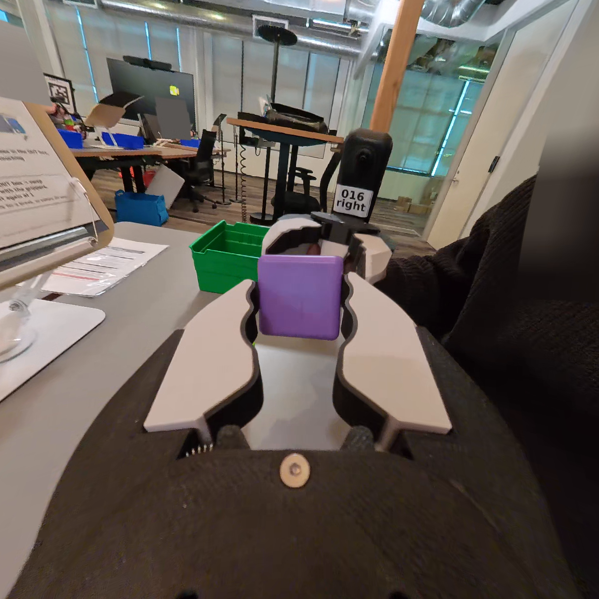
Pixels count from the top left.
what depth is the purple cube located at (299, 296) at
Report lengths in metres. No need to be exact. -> It's about 0.12 metres away.
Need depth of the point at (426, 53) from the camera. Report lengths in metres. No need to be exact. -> 4.29 metres.
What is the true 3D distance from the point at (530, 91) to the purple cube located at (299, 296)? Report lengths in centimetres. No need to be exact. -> About 366 centimetres.
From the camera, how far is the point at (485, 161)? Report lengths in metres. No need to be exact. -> The camera is 2.84 metres from the point at (485, 161).
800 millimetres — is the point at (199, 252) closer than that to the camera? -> Yes
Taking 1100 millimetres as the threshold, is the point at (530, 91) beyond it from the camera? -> Yes
